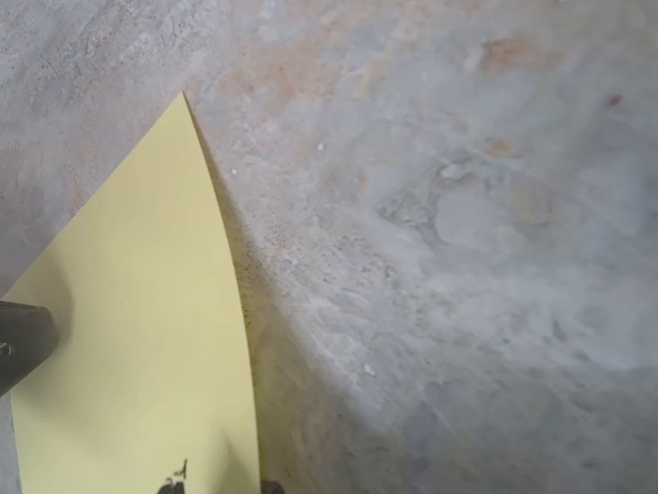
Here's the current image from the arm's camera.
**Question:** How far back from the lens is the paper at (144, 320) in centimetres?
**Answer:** 13.1

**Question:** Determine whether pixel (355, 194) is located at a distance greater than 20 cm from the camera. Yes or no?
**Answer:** no

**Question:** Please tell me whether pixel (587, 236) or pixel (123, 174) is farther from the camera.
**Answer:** pixel (123, 174)

